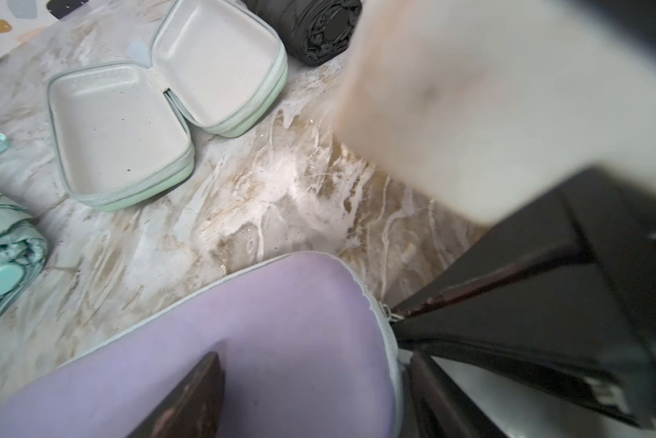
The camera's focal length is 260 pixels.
Is the black fabric umbrella less than 29 cm from the gripper's fingertips?
(A) Yes
(B) No
(A)
